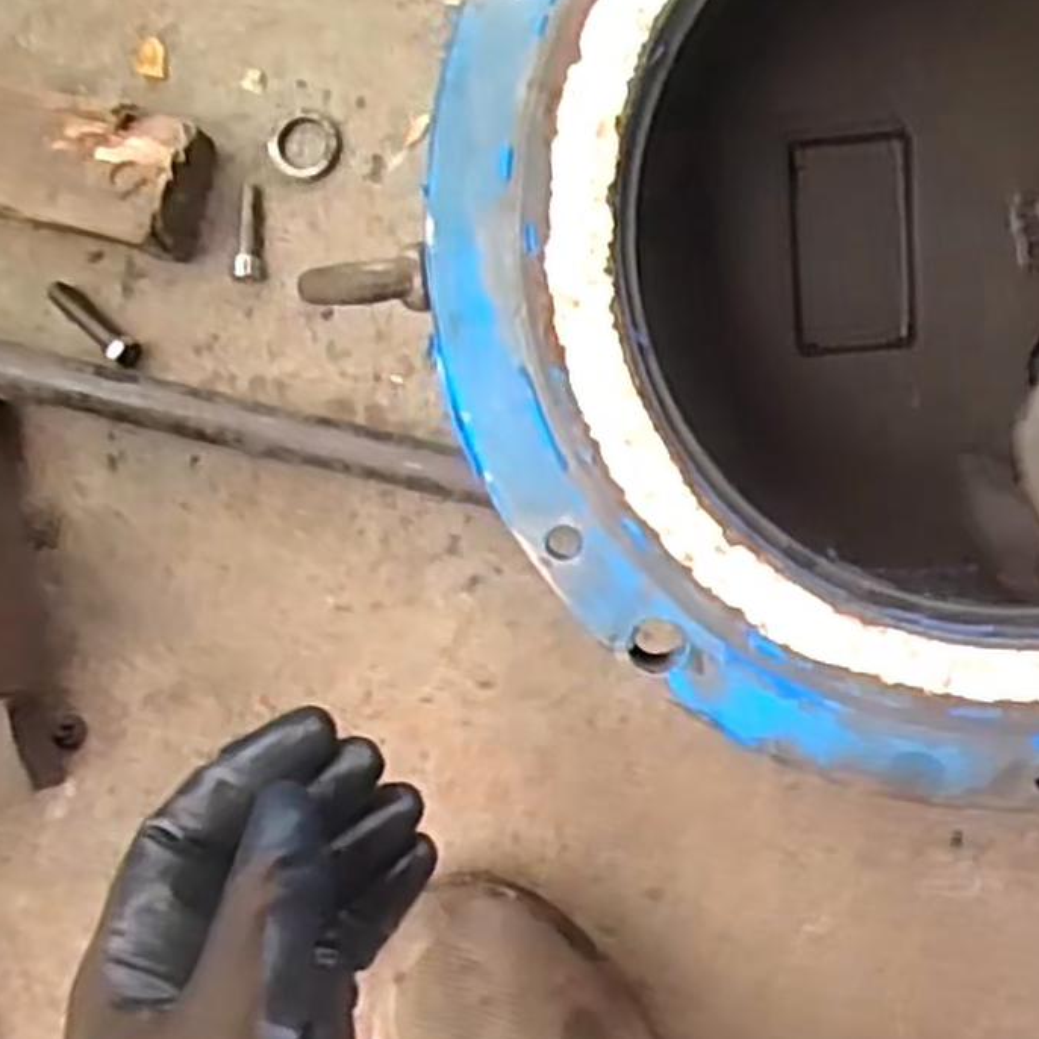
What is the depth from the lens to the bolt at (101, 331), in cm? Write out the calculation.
Opposite edges: (50, 285), (139, 366)
Real size across the line of sight ≈ 6.1 cm
Size in pixels = √((139 - 50)² + (366 - 285)²) = 120 px
Focal length ≈ 1210 px
Depth = focal length × real size / size in pixels = 1210 × 6.1 / 120 = 61.5 cm
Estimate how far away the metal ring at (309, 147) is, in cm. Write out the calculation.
Opposite edges: (265, 147), (344, 147)
Real size across the line of sight ≈ 3.9 cm
Size in pixels = 344 - 265 = 79 px
Depth = focal length × real size / size in pixels = 1210 × 3.9 / 79 = 59.7 cm
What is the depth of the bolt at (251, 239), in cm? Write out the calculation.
Opposite edges: (248, 183), (248, 283)
Real size across the line of sight ≈ 5.0 cm
Size in pixels = 283 - 183 = 100 px
Depth = focal length × real size / size in pixels = 1210 × 5.0 / 100 = 60.5 cm
